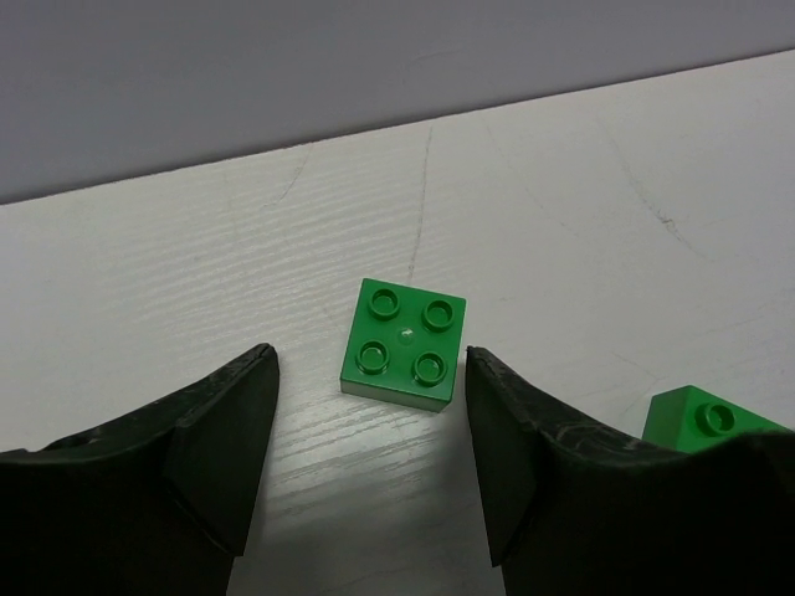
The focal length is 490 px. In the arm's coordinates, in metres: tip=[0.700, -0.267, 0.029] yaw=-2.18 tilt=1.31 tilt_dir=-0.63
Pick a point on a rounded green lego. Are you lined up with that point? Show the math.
Rounded green lego: at (429, 369)
Going straight down, the gripper lands at: (370, 357)
Offset right in the picture: about 0.016 m
Offset up in the picture: about -0.007 m
Picture right, in the arm's axes = (cos(yaw), sin(yaw)) = (cos(-2.18), sin(-2.18)) = (-0.572, -0.820)
Picture up, in the arm's axes = (-sin(yaw), cos(yaw)) = (0.820, -0.572)
Move = offset right * picture right + offset up * picture up = 0.016 * (-0.572, -0.820) + (-0.007) * (0.820, -0.572) = (-0.015, -0.009) m
New position = tip + move = (0.700, -0.267) + (-0.015, -0.009) = (0.685, -0.276) m
Length of the move = sqrt((-0.015)^2 + (-0.009)^2) = 0.017 m
Lined up (within 0.02 m)? 0.017 < 0.02, so yes
